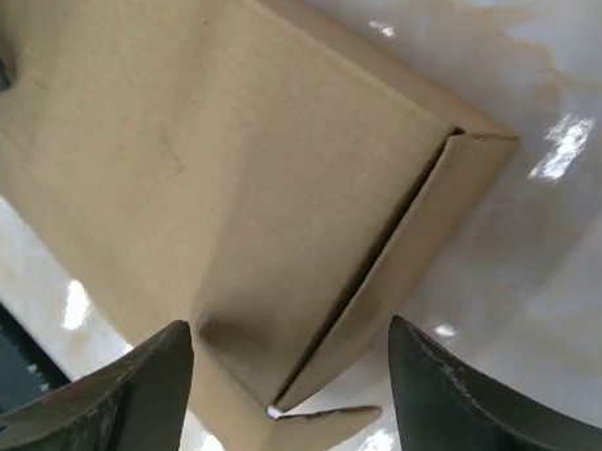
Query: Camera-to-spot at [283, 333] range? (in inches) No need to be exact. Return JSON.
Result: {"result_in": 5}
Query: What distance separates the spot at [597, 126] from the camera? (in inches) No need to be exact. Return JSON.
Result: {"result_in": 5}
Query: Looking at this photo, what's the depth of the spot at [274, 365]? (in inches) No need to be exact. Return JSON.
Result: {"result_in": 5}
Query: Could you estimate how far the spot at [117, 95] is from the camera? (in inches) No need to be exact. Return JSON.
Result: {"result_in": 6}
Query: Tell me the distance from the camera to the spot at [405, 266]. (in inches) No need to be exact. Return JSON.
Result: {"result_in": 6}
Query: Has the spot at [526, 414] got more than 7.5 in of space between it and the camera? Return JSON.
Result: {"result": false}
